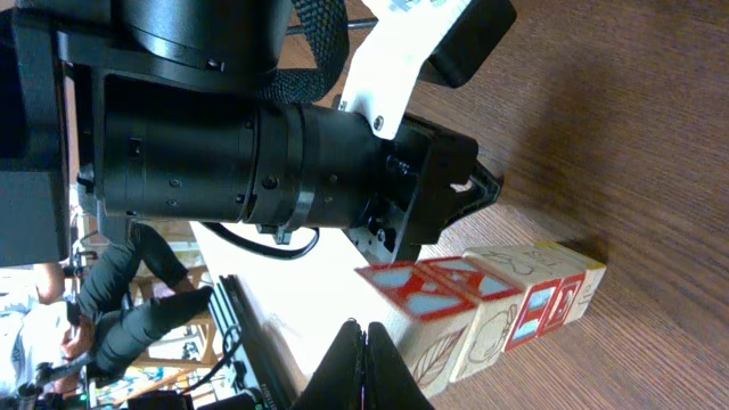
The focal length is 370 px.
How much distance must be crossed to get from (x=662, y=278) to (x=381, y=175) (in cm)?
14.2

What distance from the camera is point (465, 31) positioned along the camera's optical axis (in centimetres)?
15.0

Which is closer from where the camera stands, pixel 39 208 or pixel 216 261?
pixel 39 208

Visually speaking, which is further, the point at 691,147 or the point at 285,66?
the point at 285,66

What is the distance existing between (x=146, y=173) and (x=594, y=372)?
22.9 centimetres

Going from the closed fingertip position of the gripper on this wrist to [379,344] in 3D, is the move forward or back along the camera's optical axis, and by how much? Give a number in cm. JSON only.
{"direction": "back", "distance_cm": 1.7}

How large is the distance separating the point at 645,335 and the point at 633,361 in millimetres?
14

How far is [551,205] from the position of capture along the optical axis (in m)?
0.213

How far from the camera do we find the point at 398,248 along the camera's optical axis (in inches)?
6.13

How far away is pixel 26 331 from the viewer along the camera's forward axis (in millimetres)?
1419

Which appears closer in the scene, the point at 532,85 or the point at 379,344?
the point at 379,344

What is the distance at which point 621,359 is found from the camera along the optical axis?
7.24 inches

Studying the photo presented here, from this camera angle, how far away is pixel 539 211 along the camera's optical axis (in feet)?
0.714

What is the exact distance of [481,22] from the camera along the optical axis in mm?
152

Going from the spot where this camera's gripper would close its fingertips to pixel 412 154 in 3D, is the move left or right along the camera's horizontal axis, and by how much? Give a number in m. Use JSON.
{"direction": "right", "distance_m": 0.021}

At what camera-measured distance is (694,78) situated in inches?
6.67

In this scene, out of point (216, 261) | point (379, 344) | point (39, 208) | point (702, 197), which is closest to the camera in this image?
point (379, 344)

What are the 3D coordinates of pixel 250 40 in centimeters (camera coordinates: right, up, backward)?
(-3.3, 4.8, -10.9)

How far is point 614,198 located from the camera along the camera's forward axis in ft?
0.622

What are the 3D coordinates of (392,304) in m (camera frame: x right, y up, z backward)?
(0.008, -0.027, -0.099)

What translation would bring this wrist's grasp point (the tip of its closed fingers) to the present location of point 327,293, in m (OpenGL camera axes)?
(-0.033, -0.054, -0.270)

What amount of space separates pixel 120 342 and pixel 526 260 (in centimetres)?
157.6

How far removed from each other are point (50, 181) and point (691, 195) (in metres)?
0.249

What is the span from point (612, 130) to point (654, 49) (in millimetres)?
42

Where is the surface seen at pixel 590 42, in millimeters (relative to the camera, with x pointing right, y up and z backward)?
(126, 89, -202)

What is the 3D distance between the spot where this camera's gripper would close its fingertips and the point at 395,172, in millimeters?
83

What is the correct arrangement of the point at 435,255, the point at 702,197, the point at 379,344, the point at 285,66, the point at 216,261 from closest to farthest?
the point at 379,344 → the point at 702,197 → the point at 435,255 → the point at 285,66 → the point at 216,261
